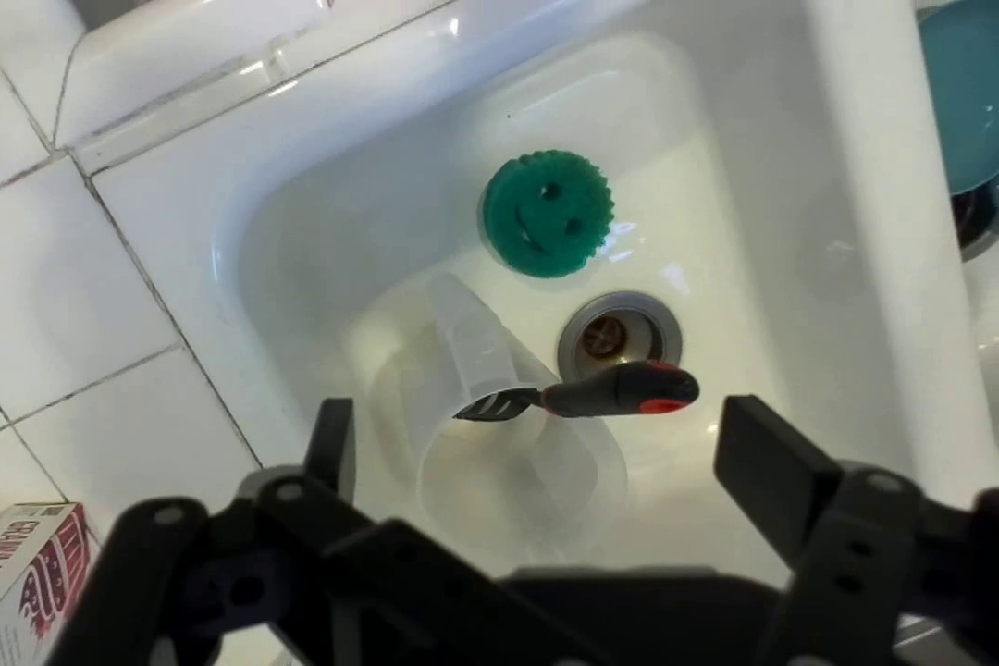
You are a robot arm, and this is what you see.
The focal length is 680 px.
Q1. Before the grasp: does the green smiley scrubber seen at (548, 215) fit within a 20 centimetres grip aperture?
A1. yes

Q2. Which one's nearer, the black spatula seen at (613, 389) or the green smiley scrubber seen at (548, 215)?
A2. black spatula

